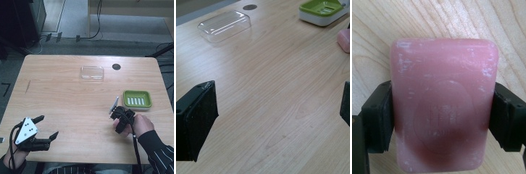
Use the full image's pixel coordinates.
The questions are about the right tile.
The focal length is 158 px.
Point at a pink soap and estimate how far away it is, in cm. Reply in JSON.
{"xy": [443, 105], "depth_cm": 6.9}
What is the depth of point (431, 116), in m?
0.070
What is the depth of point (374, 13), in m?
0.086
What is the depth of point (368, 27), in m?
0.088
